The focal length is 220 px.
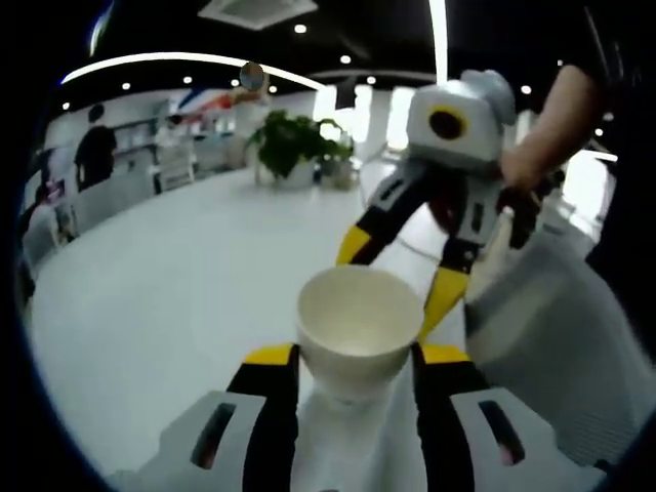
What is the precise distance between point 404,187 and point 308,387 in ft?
0.659

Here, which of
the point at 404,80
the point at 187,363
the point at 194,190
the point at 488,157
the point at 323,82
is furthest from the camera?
the point at 323,82

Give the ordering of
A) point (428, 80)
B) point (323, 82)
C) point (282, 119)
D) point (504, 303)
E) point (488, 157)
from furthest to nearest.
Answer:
point (323, 82)
point (428, 80)
point (282, 119)
point (504, 303)
point (488, 157)

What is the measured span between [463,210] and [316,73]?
5.679m

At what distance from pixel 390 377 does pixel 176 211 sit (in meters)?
0.751

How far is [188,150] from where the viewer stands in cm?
209.7

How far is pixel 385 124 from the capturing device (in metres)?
4.629

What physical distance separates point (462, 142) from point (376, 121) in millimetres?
5557

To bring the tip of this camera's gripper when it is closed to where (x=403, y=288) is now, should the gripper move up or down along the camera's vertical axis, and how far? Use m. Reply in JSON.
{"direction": "up", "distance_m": 0.028}

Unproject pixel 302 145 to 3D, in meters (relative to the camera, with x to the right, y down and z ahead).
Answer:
(-0.159, -0.367, 0.675)

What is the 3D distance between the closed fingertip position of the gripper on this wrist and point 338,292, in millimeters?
27

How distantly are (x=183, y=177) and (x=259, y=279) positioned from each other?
113.55 inches

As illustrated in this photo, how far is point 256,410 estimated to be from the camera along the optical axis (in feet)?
0.171

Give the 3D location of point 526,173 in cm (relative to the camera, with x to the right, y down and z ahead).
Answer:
(17.1, -7.5, 14.8)

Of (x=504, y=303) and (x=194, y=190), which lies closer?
(x=504, y=303)

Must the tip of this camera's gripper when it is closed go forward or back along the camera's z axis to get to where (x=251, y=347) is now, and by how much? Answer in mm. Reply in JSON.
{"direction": "forward", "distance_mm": 81}

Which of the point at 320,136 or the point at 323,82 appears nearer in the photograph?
the point at 320,136

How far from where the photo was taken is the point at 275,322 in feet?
0.798

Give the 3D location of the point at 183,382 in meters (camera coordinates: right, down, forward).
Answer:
(-0.169, 0.134, 0.144)

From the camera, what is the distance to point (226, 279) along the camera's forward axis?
0.981 feet

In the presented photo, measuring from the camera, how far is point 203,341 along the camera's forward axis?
0.196 m

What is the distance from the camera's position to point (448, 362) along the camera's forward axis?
0.273ft

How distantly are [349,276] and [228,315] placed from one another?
0.198 meters

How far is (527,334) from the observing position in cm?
20.1

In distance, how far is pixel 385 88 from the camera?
13.846 ft

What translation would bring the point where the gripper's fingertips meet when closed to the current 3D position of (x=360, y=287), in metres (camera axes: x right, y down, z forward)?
(0.009, -0.029, 0.009)

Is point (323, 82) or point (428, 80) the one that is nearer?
point (428, 80)
